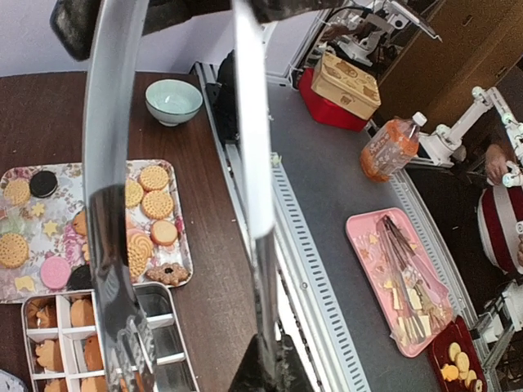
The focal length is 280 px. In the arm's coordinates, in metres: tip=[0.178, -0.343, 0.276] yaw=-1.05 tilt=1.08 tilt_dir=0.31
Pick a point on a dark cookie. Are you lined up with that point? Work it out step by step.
Dark cookie: at (44, 183)
Spot straight below the gripper: (192, 362)
Offset right in the image ~ -0.269 m
Offset up in the image ~ 0.199 m
Image right, in the arm's axes = (cos(yaw), sin(yaw)) = (cos(-1.05), sin(-1.05)) = (0.498, -0.867)
Image up, in the arm's axes = (-sin(yaw), cos(yaw)) = (0.867, 0.498)
Move = offset right * image right + offset up * image up = -0.269 * (0.498, -0.867) + 0.199 * (0.867, 0.498) = (0.039, 0.332) m
Goal = tip + move = (0.178, -0.343) + (0.039, 0.332) = (0.217, -0.011) m
Length of the move = sqrt(0.039**2 + 0.332**2) = 0.334 m
Lined up (within 0.02 m)? 0.334 >= 0.02, so no
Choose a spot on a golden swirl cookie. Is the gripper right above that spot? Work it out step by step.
Golden swirl cookie: at (133, 188)
Spot straight below the gripper: (192, 362)
Offset right in the image ~ -0.126 m
Offset up in the image ~ 0.233 m
Image right, in the arm's axes = (cos(yaw), sin(yaw)) = (cos(-1.05), sin(-1.05)) = (0.498, -0.867)
Image up, in the arm's axes = (-sin(yaw), cos(yaw)) = (0.867, 0.498)
Move = offset right * image right + offset up * image up = -0.126 * (0.498, -0.867) + 0.233 * (0.867, 0.498) = (0.139, 0.225) m
Goal = tip + move = (0.178, -0.343) + (0.139, 0.225) = (0.317, -0.118) m
Length of the move = sqrt(0.139**2 + 0.225**2) = 0.264 m
Lined up (within 0.02 m)? 0.264 >= 0.02, so no
